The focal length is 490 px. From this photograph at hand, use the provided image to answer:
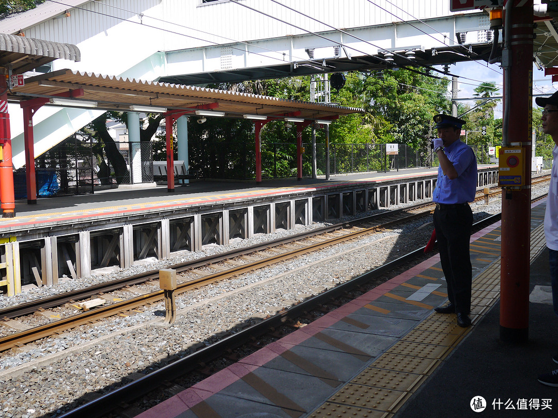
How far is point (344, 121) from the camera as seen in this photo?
34688 mm

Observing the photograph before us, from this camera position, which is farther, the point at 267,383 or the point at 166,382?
the point at 166,382

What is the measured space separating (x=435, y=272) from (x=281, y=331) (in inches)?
112

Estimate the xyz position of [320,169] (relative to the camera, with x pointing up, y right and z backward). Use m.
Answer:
(2.55, 2.65, -31.44)

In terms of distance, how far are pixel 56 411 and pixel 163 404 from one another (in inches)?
54.1

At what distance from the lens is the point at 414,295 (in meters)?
6.30

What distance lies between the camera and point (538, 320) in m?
4.79

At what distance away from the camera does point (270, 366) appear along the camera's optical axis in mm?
4219

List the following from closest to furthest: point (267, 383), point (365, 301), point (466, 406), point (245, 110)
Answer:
1. point (466, 406)
2. point (267, 383)
3. point (365, 301)
4. point (245, 110)

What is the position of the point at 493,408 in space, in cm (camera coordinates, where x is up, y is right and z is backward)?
(-132, 141, -322)

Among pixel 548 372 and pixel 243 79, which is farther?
pixel 243 79

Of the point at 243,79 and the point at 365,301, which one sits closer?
the point at 365,301

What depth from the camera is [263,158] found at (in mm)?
28672

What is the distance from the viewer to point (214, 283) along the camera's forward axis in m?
8.66

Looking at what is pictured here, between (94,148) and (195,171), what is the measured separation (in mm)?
6135

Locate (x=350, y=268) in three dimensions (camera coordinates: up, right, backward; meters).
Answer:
(-1.17, 1.40, -9.65)

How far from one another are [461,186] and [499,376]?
183 cm

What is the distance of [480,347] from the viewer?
420cm

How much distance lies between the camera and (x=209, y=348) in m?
5.23

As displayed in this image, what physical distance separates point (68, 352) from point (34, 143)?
13.8 metres

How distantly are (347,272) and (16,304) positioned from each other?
18.8 ft

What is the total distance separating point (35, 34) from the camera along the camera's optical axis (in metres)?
19.8

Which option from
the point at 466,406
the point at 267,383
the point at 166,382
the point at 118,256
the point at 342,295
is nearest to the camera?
the point at 466,406
